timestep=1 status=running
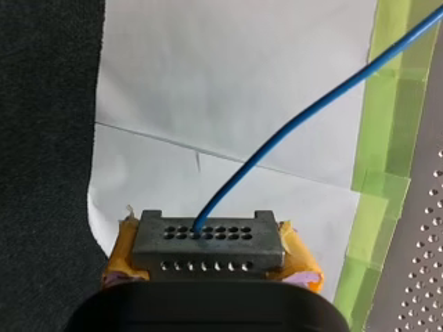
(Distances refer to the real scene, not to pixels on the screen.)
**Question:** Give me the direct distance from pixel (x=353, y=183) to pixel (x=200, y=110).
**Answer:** From pixel (x=353, y=183) to pixel (x=200, y=110) it is 184 millimeters.

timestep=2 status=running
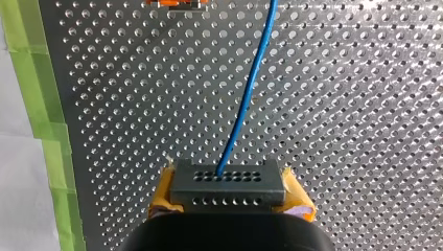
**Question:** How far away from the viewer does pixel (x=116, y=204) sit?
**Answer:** From the lens, pixel (x=116, y=204) is about 481 millimeters away.

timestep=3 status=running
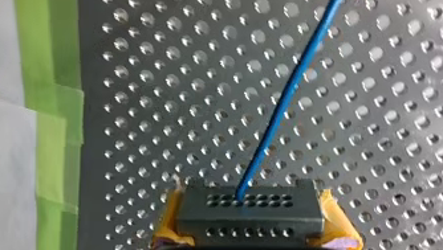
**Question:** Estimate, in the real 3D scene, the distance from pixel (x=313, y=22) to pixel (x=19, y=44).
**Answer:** Pixel (x=19, y=44) lies at a distance from pixel (x=313, y=22) of about 224 millimeters.

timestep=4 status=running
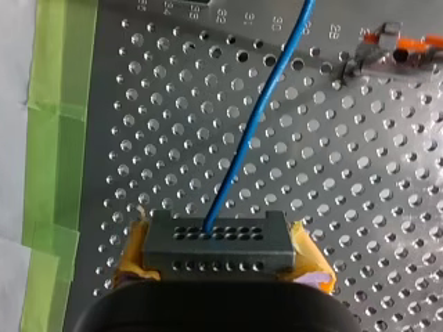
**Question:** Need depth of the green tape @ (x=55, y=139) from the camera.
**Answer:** The green tape @ (x=55, y=139) appears at a camera distance of 338 millimeters.

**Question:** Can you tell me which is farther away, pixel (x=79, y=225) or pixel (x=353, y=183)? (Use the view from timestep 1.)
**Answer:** Comparing pixel (x=79, y=225) with pixel (x=353, y=183), the object at greater depth is pixel (x=79, y=225).

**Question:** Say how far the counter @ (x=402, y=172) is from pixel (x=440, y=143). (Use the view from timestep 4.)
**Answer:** The distance from the counter @ (x=402, y=172) to pixel (x=440, y=143) is 32 millimeters.

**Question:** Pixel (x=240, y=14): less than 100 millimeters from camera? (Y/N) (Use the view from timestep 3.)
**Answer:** N

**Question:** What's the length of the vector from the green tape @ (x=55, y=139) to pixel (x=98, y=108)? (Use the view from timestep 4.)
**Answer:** A string stretched from the green tape @ (x=55, y=139) to pixel (x=98, y=108) would measure 46 millimeters.

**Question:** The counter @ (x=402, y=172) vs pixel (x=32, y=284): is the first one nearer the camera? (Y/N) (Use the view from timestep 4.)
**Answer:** Y

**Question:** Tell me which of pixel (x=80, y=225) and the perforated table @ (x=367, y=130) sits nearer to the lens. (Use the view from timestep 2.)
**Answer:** Measured from the camera, the closer of pixel (x=80, y=225) and the perforated table @ (x=367, y=130) is the perforated table @ (x=367, y=130).

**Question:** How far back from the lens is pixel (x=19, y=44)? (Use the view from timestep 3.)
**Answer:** Along the camera's viewing axis, pixel (x=19, y=44) is 323 millimeters out.

